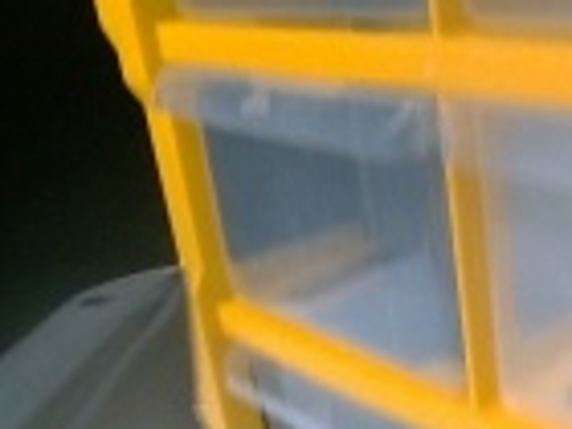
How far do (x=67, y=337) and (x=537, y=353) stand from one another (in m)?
0.142

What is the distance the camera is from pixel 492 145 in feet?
0.611

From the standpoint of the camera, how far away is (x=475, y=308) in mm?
210

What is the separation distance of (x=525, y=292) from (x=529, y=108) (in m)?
0.048

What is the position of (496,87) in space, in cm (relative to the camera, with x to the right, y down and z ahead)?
(4.3, -2.6, 18.0)

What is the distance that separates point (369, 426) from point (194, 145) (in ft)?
0.355

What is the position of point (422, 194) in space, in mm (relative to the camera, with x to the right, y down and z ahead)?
(34, -5, 218)

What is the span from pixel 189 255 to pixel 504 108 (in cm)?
15.8

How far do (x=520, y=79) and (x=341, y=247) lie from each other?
94mm

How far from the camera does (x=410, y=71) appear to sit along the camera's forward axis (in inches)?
7.85

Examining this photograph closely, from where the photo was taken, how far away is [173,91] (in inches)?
11.02

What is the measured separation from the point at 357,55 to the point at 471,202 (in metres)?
0.045

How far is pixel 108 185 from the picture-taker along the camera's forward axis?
1329 mm

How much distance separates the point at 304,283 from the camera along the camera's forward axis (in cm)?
27.7

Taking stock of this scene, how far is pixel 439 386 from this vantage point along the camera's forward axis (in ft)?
0.763

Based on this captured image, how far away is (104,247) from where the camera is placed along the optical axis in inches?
52.61

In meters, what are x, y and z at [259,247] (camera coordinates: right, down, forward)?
(-0.007, 0.011, 0.293)

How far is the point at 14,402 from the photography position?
7.6 centimetres
